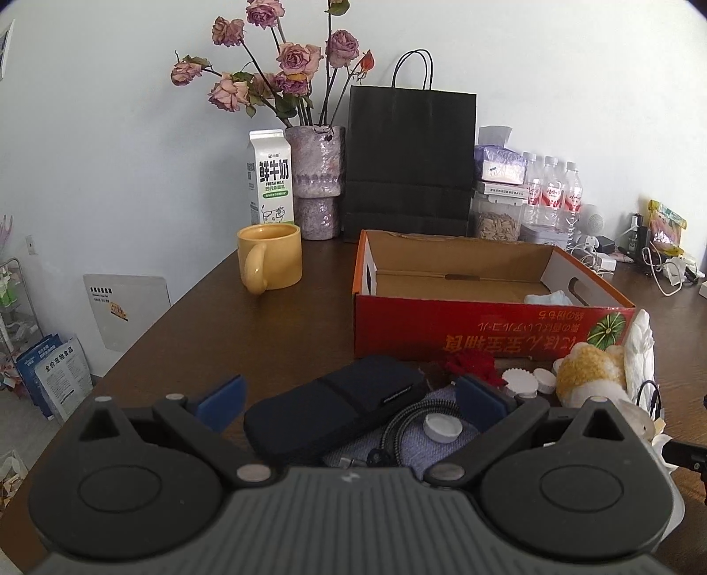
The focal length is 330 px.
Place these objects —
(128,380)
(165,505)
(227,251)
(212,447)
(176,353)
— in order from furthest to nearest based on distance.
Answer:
(227,251), (176,353), (128,380), (212,447), (165,505)

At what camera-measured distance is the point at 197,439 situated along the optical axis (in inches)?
2.72

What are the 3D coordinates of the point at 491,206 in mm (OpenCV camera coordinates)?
(281, -178, 607)

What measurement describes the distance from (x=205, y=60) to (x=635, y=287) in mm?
1008

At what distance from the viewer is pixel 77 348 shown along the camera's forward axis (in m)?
1.058

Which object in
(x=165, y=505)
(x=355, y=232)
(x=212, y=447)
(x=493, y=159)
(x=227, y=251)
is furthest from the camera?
(x=227, y=251)

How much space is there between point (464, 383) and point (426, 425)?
110mm

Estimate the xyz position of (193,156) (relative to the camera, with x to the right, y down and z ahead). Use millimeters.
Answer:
(-406, -356, 728)

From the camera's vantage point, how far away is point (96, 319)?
99.7 cm

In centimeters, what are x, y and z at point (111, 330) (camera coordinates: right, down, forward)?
(-91.3, 13.4, 100.9)

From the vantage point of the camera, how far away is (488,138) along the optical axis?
1.971 ft

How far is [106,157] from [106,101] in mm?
179

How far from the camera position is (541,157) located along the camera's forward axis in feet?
2.088

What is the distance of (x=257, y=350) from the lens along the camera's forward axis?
13.07 inches

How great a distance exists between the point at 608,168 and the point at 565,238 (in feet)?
0.982

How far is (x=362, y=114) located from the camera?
57.5 centimetres

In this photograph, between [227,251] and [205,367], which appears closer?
[205,367]

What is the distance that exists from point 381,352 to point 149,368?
24.1 cm

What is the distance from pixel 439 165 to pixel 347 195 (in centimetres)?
19.3

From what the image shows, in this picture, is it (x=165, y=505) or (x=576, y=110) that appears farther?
(x=576, y=110)

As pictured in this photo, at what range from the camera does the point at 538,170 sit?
64.6 cm

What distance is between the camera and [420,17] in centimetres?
53.8

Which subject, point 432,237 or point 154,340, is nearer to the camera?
point 154,340
